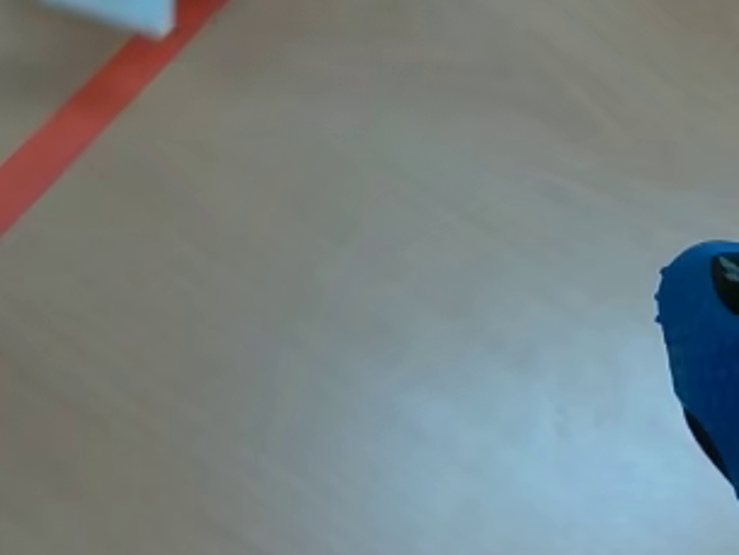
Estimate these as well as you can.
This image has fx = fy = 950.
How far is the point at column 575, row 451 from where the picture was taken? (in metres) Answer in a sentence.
From the viewpoint of this photo, the point at column 575, row 451 is 0.341 m away.
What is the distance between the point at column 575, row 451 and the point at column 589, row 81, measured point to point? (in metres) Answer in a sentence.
Measured point to point, the point at column 575, row 451 and the point at column 589, row 81 are 0.170 m apart.
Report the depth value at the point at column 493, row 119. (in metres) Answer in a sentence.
The depth at the point at column 493, row 119 is 0.400 m.
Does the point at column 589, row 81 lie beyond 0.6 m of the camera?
no
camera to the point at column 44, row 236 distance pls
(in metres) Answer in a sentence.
The point at column 44, row 236 is at a depth of 0.344 m.
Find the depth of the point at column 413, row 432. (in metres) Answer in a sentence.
The point at column 413, row 432 has a depth from the camera of 0.335 m.
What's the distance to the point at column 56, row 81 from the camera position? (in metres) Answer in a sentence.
The point at column 56, row 81 is at a depth of 0.373 m.
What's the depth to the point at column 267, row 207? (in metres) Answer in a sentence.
Measured from the camera, the point at column 267, row 207 is 0.364 m away.
